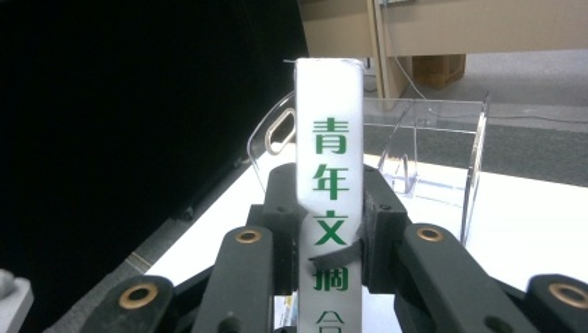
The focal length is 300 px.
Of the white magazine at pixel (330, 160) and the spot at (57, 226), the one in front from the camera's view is the white magazine at pixel (330, 160).
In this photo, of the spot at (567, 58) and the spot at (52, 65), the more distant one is the spot at (567, 58).
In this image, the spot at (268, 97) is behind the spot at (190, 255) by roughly 0.946 m.
